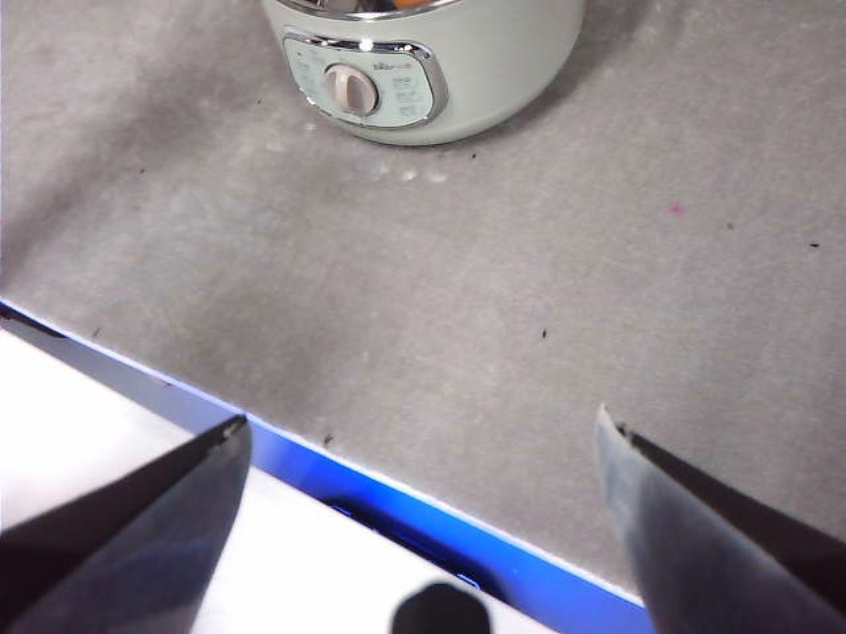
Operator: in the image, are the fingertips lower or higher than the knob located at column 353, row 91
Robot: lower
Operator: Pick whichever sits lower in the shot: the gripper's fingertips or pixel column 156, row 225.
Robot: the gripper's fingertips
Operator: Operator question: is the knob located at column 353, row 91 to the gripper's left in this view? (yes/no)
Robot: yes
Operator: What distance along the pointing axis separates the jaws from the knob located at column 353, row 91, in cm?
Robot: 33.1 cm
